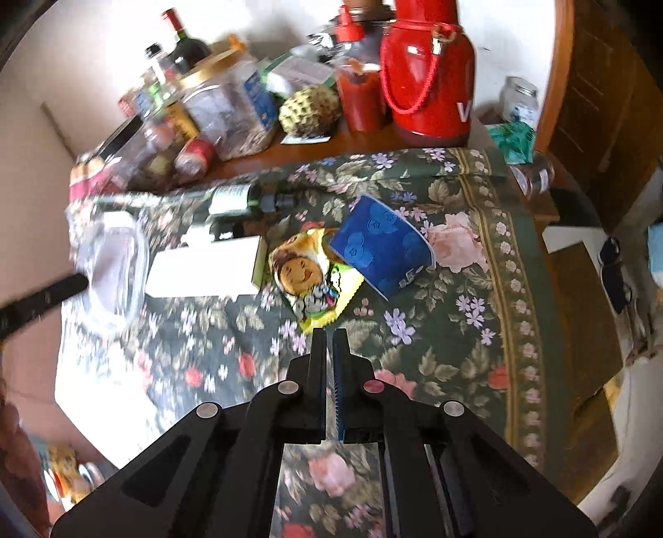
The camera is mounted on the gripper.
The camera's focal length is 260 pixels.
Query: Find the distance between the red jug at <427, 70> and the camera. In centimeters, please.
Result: 16.7 centimeters
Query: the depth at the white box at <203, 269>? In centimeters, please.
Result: 24.1 centimeters
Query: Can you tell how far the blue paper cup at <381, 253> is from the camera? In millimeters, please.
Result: 150 millimeters
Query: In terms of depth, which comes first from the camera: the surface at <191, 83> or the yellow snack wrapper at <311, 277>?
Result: The yellow snack wrapper at <311, 277>
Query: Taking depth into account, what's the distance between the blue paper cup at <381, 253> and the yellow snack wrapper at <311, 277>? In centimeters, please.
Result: 6.4 centimeters
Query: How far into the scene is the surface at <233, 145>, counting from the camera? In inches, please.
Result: 13.0 inches
